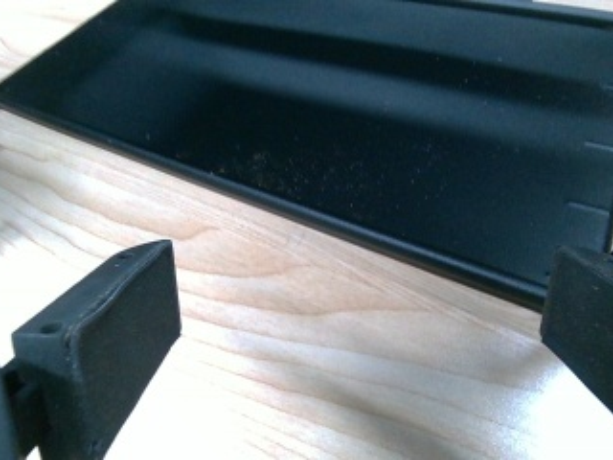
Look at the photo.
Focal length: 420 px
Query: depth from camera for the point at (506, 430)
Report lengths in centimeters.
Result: 13.9 centimeters
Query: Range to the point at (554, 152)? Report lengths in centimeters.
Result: 19.3 centimeters
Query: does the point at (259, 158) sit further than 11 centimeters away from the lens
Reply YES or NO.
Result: YES
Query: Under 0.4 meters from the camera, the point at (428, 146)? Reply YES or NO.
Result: YES
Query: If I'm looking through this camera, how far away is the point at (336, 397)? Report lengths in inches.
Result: 6.0 inches
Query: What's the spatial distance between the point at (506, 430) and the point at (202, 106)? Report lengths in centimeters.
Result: 22.7 centimeters
